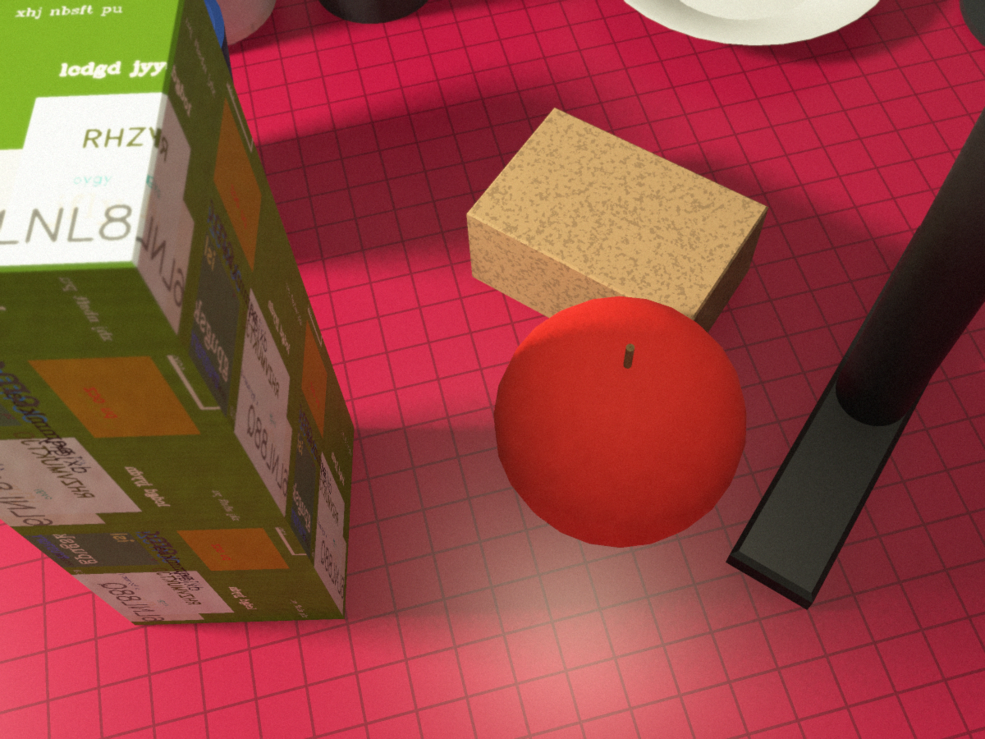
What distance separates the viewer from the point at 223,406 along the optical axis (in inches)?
8.31

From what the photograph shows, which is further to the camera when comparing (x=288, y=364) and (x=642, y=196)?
(x=642, y=196)

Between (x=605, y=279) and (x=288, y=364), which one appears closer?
(x=288, y=364)

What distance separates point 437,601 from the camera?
0.35 m

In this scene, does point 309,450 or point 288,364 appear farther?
point 309,450

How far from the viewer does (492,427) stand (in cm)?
37.9

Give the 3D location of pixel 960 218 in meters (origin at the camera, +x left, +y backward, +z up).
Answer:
(-0.121, -0.265, 0.039)

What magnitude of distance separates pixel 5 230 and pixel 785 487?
26.3 cm

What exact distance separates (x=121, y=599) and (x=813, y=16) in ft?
1.22

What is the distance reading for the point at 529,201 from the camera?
376 millimetres

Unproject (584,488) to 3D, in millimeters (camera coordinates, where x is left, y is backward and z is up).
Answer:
(-27, -304, -35)

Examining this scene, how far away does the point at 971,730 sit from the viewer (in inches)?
12.67

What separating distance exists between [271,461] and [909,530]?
225mm

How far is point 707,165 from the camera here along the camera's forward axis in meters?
0.43

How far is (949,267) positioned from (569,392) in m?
0.11

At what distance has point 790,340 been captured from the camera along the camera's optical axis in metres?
0.39

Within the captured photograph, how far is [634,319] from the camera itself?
1.031 ft

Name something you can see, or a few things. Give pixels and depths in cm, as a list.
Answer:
- box [609, 227]: 36.9 cm
